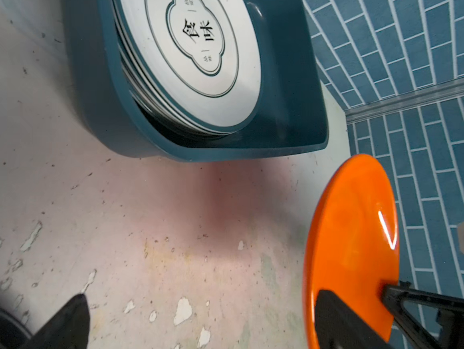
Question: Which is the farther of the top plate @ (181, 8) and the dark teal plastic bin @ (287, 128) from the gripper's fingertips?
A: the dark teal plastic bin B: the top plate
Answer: A

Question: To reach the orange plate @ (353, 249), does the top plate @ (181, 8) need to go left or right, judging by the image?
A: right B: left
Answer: A

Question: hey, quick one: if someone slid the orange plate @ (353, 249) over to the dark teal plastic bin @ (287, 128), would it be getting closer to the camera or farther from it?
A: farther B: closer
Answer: A

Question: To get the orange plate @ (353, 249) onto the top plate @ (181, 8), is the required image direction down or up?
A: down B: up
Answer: B

